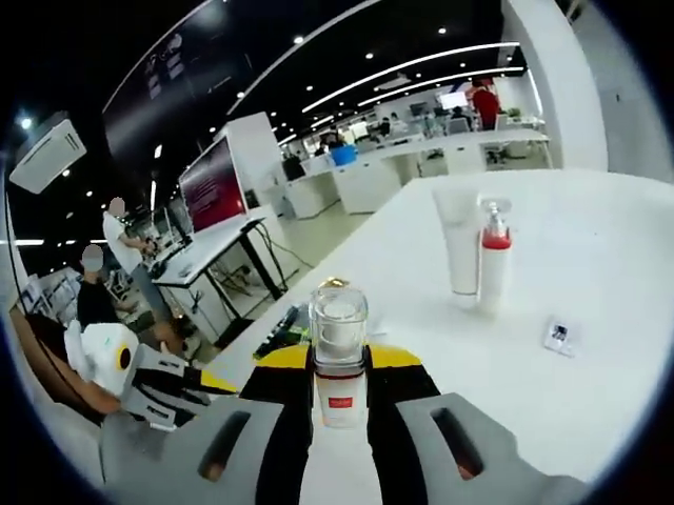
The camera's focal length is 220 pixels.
For the tube at (460, 247) versus point (165, 133), the deeper object is point (165, 133).
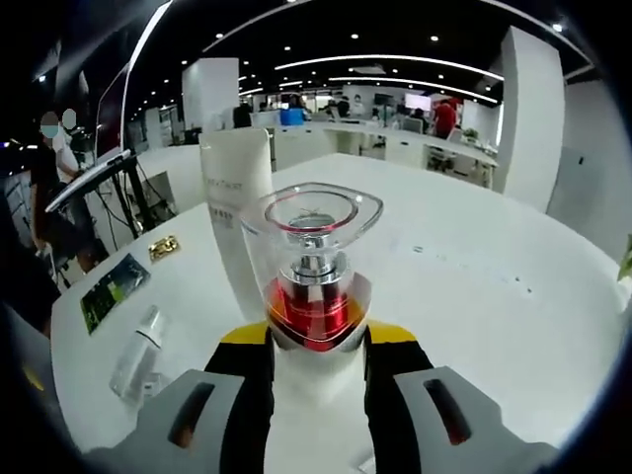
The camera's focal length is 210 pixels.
For the white table at (474, 286) versus the small bottle at (314, 286), the deeper object is the white table.
